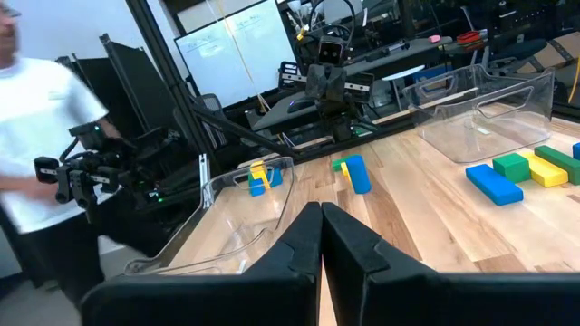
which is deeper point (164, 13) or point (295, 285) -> point (164, 13)
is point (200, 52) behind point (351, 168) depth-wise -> yes
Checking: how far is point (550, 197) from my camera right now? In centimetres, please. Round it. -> 34
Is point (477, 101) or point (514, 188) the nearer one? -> point (514, 188)
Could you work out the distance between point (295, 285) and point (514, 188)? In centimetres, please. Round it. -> 42
